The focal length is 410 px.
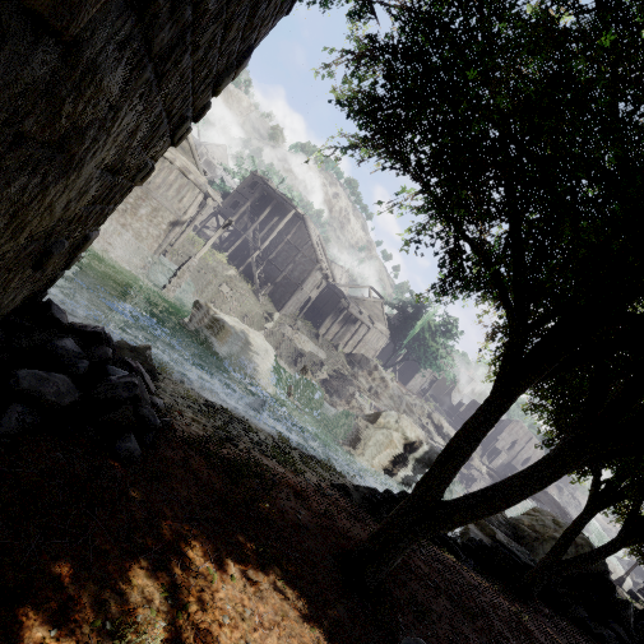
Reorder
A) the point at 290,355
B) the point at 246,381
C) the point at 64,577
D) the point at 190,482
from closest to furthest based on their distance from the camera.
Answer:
the point at 64,577 → the point at 190,482 → the point at 246,381 → the point at 290,355

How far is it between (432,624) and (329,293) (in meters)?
46.8

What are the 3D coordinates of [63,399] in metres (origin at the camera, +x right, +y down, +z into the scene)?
(-2.80, 0.86, 4.44)

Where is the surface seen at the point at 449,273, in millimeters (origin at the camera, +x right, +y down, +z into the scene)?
(2269, -835, 7255)

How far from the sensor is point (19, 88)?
1.70 metres

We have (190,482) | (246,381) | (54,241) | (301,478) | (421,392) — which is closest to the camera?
(54,241)

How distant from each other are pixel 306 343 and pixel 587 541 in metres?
26.2

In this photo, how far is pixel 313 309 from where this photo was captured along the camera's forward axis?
52.9m

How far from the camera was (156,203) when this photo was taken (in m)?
27.2

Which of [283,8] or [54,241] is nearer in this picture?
[54,241]

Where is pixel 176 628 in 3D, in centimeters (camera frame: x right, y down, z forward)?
(-115, 243, 312)

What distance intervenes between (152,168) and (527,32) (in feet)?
15.8

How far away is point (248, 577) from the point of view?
4182mm

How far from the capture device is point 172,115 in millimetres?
4718

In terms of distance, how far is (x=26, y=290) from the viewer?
4.95 metres

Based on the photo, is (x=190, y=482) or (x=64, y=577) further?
(x=190, y=482)

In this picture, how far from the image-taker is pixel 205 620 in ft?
11.0

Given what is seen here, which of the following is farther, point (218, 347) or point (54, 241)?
point (218, 347)

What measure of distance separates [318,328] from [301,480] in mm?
40806

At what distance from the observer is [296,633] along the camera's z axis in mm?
3947

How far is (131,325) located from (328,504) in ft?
36.1

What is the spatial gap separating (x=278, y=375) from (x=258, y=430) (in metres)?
11.2

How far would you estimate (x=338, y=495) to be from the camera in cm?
917
